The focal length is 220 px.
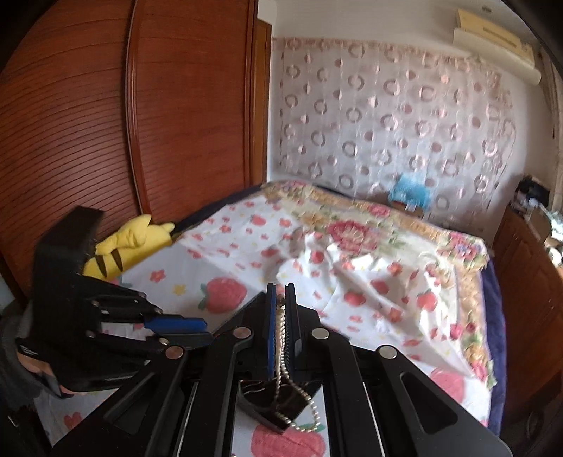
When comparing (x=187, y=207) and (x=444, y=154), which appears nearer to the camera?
(x=187, y=207)

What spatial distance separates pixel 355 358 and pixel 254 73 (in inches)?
53.85

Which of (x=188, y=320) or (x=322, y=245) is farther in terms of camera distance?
(x=322, y=245)

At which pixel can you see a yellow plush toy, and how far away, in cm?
[130,242], 53.5 cm

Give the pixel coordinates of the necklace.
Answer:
(280, 338)

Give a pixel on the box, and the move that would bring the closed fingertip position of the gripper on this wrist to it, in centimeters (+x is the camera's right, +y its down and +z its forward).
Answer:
(271,401), offset (-1.1, 14.0, 5.5)

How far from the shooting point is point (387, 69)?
1.219m

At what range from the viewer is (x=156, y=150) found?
0.748 meters

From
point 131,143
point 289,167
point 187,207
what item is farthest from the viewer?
point 289,167

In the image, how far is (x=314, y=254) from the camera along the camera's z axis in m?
0.838

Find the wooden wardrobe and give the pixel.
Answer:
[70,122]

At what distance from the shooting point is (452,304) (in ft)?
1.998

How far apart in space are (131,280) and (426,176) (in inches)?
79.54

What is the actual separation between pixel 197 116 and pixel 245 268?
2.444 ft

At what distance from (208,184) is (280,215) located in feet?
1.359

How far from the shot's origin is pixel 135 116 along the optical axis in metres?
0.598

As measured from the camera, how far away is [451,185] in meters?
1.366

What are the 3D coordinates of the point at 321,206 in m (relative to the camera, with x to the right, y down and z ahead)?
(0.239, -0.179, 1.233)

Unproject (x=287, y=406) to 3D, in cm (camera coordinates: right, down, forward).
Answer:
(0.7, 17.0, 16.9)

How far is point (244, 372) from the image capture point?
66 millimetres

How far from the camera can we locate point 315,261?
81.9 cm
